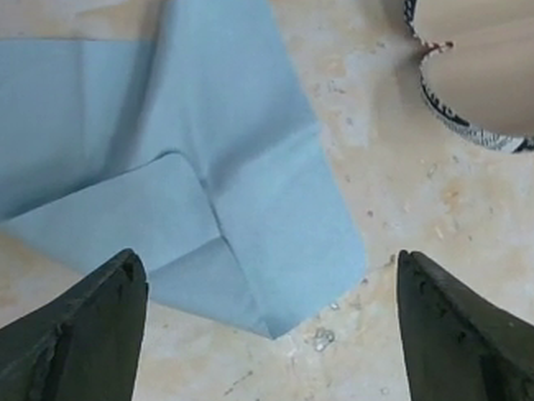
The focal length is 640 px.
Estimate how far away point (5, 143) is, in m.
0.213
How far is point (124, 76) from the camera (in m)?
0.226
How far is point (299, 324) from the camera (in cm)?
25.7
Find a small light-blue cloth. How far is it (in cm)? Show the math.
Pixel: (173, 148)
Edges: (0, 227), (318, 135)
Size in the image = sqrt((318 - 0)^2 + (227 - 135)^2) = 331 px
Actual size: about 12.1 cm
Depth = focal length * actual size / size in the image = 640 * 12.1 / 331 = 23.4 cm
